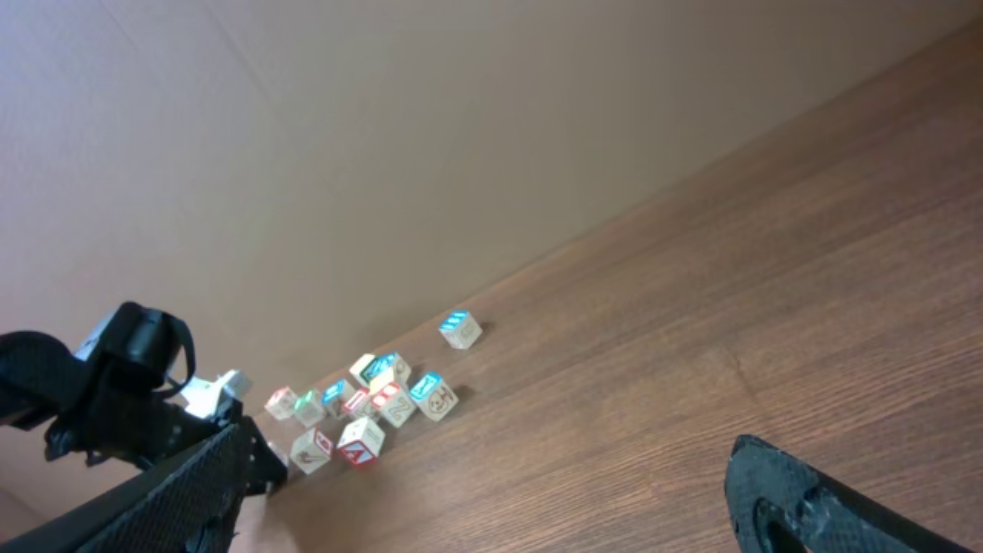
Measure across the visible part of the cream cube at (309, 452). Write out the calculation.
Physical size ≈ 4.0 cm
Edge pixels: (297, 465), (325, 436)
Size in pixels = √((325 - 297)² + (465 - 436)²) = 40 px
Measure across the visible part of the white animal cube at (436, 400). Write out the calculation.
Physical size ≈ 3.7 cm
Edge pixels: (419, 382), (447, 411)
Size in pixels = √((447 - 419)² + (411 - 382)²) = 40 px
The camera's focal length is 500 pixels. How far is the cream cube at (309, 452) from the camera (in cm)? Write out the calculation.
Distance = focal length × physical size / size in pixels = 500 × 4.0 / 40 = 50.0 cm
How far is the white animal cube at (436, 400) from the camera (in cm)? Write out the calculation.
Distance = focal length × physical size / size in pixels = 500 × 3.7 / 40 = 46.2 cm
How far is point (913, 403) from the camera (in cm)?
24.3
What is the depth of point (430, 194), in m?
0.60
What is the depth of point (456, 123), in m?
0.57
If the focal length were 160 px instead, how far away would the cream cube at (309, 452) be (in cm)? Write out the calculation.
Distance = focal length × physical size / size in pixels = 160 × 4.0 / 40 = 16.0 cm
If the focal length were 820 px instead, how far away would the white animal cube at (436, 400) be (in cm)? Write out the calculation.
Distance = focal length × physical size / size in pixels = 820 × 3.7 / 40 = 75.8 cm
